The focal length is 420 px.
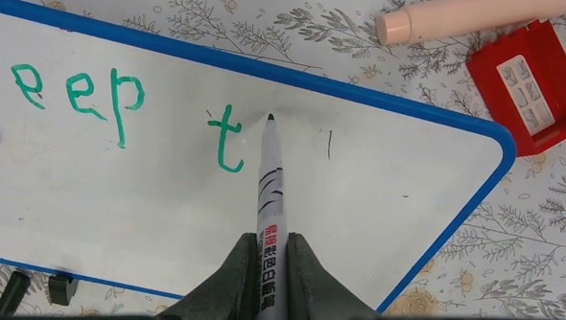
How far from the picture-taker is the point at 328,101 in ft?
0.610

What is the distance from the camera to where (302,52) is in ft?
1.199

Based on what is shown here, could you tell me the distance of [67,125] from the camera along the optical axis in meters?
0.204

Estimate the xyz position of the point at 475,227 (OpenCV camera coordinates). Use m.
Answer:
(0.173, 0.061, 0.372)

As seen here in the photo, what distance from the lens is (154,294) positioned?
33.4cm

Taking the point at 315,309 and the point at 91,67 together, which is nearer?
the point at 315,309

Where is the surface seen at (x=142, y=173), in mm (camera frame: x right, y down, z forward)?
(-77, 8, 225)

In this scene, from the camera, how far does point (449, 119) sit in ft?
0.615

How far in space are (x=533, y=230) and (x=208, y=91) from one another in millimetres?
340

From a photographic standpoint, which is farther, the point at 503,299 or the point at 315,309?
the point at 503,299

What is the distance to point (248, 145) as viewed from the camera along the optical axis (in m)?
0.206

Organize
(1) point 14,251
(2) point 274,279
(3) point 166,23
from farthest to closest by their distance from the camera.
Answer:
1. (3) point 166,23
2. (1) point 14,251
3. (2) point 274,279

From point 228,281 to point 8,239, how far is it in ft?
0.824

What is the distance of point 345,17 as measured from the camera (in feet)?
1.225

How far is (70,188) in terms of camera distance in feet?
0.774

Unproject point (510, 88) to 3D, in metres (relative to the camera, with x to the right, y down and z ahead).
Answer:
(0.207, -0.064, 0.385)

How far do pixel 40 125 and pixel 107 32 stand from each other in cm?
6.8

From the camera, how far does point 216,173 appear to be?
22.2cm

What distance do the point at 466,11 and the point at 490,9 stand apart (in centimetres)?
2.1

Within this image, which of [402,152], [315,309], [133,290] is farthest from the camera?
[133,290]

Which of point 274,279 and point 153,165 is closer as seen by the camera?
point 274,279

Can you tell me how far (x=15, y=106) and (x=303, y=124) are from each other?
0.138 meters

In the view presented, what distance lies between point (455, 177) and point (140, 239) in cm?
19.4
